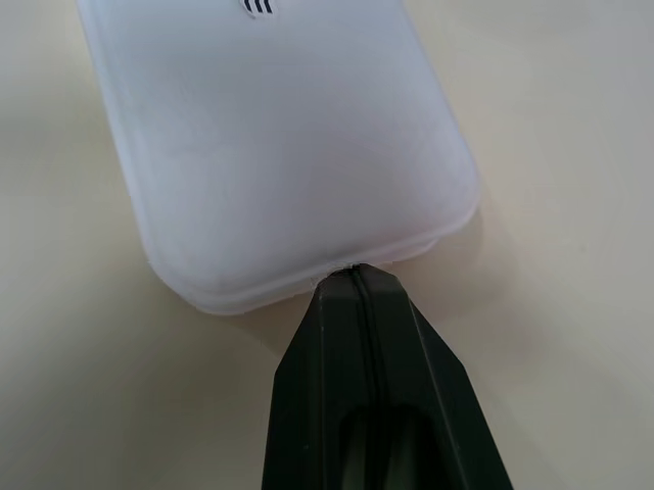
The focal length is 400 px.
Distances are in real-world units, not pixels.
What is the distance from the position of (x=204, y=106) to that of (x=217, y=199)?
0.074 ft

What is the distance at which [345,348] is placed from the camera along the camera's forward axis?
64 mm

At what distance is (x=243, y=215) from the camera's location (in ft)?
0.278

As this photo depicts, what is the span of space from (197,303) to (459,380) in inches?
2.03

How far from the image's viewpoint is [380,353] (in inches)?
2.45

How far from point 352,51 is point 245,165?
42mm

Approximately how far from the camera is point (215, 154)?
87mm

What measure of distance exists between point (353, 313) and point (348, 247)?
0.022 metres

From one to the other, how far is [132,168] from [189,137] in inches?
0.54

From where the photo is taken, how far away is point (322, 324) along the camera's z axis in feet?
0.223

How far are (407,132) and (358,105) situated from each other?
0.013m

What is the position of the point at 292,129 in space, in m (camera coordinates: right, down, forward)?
(-0.007, -0.027, 0.093)

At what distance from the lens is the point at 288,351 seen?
0.223 feet

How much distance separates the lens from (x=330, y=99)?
9.7cm

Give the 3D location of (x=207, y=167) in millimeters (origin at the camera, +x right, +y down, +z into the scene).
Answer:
(-24, -16, 86)

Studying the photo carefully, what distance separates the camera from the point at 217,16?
0.320ft

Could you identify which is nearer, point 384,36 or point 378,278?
point 378,278

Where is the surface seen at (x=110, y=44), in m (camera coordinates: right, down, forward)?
(-0.048, -0.046, 0.092)

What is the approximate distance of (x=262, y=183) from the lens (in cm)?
8.8
